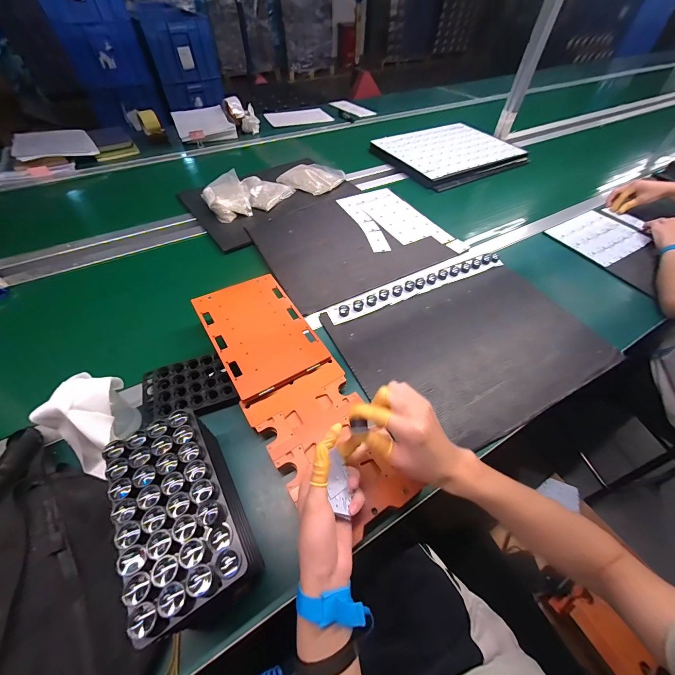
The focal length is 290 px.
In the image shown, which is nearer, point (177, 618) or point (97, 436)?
point (177, 618)

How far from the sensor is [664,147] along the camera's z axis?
1.832 m

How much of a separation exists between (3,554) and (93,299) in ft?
1.881

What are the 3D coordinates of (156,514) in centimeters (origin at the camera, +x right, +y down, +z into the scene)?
(-18.3, 17.8, 29.4)

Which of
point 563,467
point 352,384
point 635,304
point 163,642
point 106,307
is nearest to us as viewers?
point 163,642

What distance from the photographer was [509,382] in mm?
517

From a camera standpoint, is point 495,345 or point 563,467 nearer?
point 495,345

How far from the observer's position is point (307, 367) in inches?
18.92

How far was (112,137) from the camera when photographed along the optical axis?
1.094m

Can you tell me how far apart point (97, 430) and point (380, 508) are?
1.229ft

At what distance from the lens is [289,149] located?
1222mm

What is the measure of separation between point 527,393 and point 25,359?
3.554 ft

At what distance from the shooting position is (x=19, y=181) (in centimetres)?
91.9

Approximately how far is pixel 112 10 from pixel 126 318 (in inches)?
78.45

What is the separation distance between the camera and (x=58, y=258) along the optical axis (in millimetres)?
677

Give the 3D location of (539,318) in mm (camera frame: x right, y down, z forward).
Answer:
(414, -38, 597)

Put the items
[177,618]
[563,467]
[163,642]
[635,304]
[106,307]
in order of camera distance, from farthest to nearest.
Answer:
1. [563,467]
2. [106,307]
3. [635,304]
4. [163,642]
5. [177,618]

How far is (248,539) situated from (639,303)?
35.39 inches

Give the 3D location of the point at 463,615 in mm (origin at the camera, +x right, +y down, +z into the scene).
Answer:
(188, 416, 437)

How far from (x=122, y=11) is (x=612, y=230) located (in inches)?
99.99

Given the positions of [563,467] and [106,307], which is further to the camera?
[563,467]

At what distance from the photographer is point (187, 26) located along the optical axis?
66.38 inches

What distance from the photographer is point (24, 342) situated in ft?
2.238
